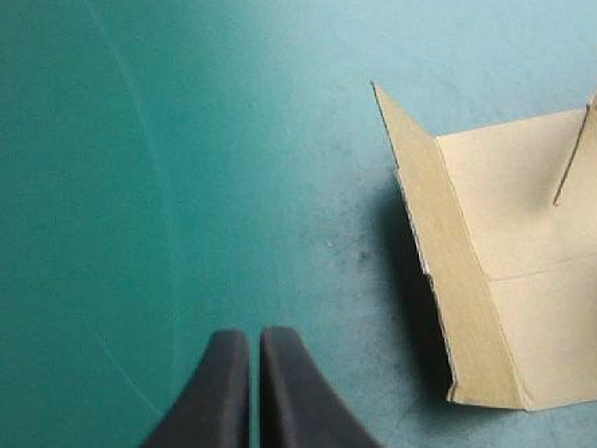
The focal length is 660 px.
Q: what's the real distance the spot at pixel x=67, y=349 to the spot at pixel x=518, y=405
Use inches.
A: 10.1 in
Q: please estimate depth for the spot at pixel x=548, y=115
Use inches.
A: 17.2 in
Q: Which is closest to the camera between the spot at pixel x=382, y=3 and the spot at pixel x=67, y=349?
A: The spot at pixel x=67, y=349
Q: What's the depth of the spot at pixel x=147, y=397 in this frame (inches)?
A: 15.0 in
